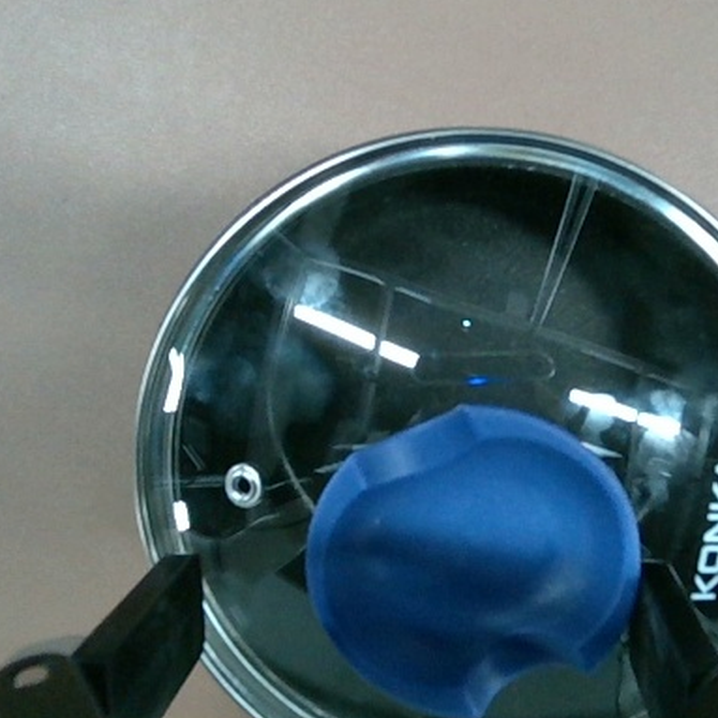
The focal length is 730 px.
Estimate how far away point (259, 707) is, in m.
0.182
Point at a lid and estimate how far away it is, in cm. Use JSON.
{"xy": [433, 272], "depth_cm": 19.5}
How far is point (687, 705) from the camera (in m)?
0.108
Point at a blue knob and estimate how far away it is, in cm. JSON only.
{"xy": [477, 548], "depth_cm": 13.0}
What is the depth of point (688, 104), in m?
0.247
